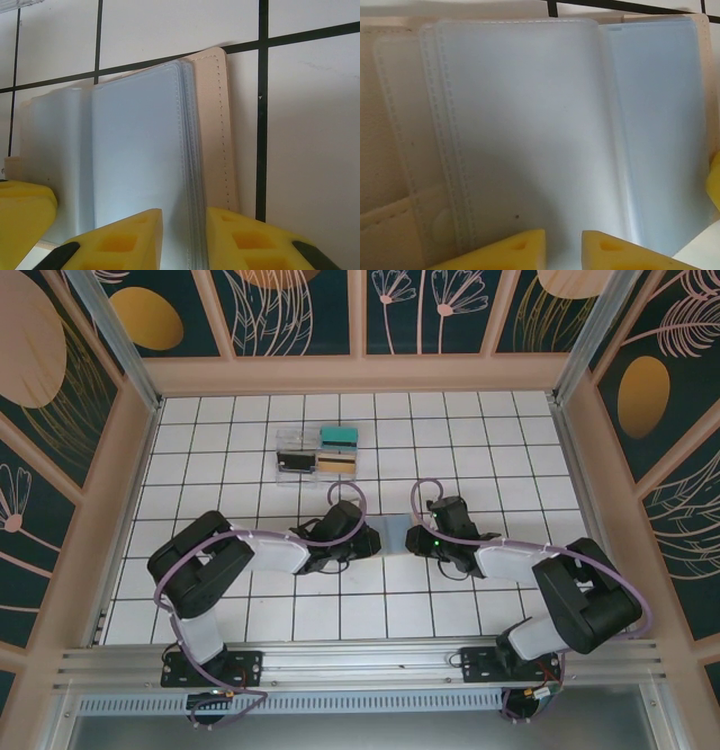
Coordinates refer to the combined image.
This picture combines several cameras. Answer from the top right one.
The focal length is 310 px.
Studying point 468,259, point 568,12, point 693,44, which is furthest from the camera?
point 693,44

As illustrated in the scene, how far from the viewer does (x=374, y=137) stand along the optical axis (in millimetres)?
76

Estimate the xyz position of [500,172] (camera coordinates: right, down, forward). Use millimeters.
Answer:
(-11, 10, 86)

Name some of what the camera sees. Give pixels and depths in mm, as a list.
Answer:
- card holder (529,121): 91 mm

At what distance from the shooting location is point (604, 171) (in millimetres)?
107

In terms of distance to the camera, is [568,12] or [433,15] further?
[568,12]

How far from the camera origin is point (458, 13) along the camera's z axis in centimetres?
9.0

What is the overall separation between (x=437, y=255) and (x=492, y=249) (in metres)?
0.014

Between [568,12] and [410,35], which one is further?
[568,12]

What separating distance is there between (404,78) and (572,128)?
5.0cm

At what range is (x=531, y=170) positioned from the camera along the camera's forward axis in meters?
0.091

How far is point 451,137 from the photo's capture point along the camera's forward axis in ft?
0.264

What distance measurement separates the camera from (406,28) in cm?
8.2

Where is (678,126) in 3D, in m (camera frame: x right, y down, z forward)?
(0.062, -0.004, 0.136)

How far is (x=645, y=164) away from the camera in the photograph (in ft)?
0.397

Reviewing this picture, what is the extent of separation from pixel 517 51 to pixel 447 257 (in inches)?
2.30

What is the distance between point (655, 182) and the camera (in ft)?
0.406
